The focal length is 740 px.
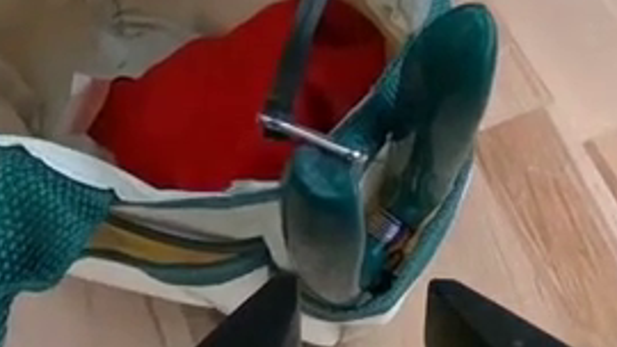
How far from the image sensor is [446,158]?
150 millimetres

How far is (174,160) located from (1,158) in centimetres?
11.6

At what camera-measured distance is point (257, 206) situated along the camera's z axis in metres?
0.15

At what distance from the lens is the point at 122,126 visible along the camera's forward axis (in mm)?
289

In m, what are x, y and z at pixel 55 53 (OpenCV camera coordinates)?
(-0.107, -0.051, 0.312)

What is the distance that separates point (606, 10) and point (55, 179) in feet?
0.90

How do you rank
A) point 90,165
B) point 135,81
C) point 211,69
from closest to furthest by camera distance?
point 90,165
point 211,69
point 135,81

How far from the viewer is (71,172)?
0.488 ft

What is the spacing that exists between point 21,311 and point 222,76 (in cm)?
12.8

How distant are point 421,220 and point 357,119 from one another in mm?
38

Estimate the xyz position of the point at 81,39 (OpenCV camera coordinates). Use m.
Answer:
(-0.098, -0.058, 0.320)

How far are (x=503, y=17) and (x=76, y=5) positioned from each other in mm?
188

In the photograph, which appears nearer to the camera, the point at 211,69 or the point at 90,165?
the point at 90,165

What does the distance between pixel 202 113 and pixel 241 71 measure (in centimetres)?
2.1

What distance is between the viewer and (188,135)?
0.26m

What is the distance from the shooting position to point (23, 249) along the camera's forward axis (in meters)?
0.14

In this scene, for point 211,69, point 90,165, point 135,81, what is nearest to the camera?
point 90,165

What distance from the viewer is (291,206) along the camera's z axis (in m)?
0.12

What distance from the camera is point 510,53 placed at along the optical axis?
330mm

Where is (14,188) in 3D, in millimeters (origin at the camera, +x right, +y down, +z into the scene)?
(-58, 3, 146)

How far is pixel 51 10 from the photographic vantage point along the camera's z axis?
0.30 m

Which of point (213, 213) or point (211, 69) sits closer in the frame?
point (213, 213)
